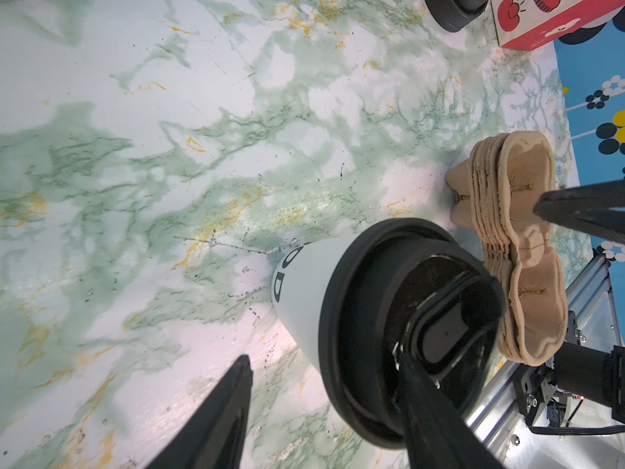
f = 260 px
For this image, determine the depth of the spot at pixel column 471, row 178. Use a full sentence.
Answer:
Seen from the camera, the spot at pixel column 471, row 178 lies at a depth of 25.5 cm.
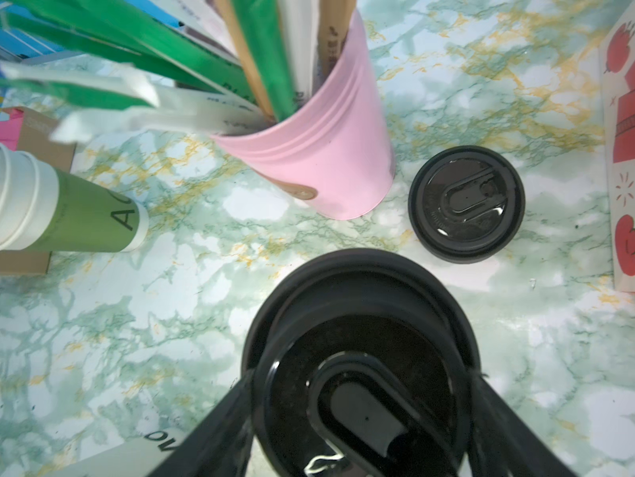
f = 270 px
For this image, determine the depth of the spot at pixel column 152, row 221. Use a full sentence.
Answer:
Seen from the camera, the spot at pixel column 152, row 221 lies at a depth of 35.5 cm.
